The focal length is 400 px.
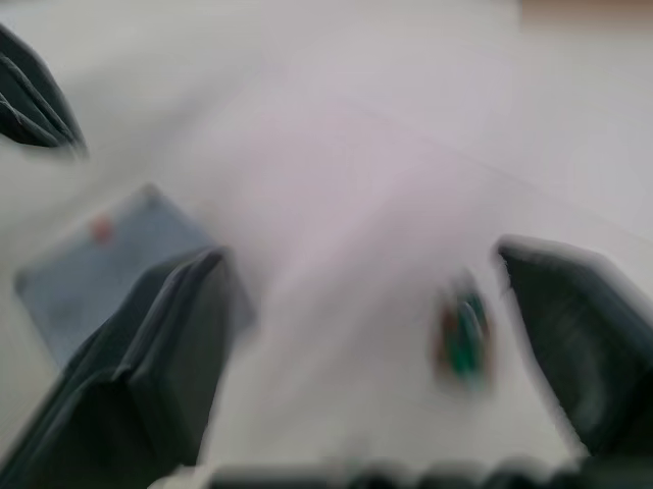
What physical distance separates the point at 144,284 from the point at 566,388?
0.259ft

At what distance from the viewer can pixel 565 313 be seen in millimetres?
73

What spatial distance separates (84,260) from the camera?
178mm

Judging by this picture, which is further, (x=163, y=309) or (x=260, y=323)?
(x=260, y=323)

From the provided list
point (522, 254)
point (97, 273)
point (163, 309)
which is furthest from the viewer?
point (97, 273)

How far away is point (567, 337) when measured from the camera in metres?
0.072

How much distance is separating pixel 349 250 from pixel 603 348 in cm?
16.9

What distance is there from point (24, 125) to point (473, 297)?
19.9cm

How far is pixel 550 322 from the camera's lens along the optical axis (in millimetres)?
77

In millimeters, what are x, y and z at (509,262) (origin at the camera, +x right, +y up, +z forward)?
(43, -5, 94)

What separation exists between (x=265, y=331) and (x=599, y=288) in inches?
6.21

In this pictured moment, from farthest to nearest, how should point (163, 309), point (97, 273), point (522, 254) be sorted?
point (97, 273) > point (522, 254) > point (163, 309)

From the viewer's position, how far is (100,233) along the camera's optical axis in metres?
0.189

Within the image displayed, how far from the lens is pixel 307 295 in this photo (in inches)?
8.36

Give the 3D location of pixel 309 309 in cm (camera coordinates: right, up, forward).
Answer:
(-0.9, -3.5, 20.7)

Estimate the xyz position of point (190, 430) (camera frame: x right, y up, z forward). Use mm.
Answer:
(-23, -31, 65)

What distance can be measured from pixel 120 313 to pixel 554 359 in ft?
0.258

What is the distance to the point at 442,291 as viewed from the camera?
0.204 m

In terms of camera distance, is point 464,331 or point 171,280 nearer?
point 171,280

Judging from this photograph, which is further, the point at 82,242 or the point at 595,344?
the point at 82,242

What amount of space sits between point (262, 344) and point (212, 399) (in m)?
0.121

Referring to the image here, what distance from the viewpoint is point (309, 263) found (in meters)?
0.226

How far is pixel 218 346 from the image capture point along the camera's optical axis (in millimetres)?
80
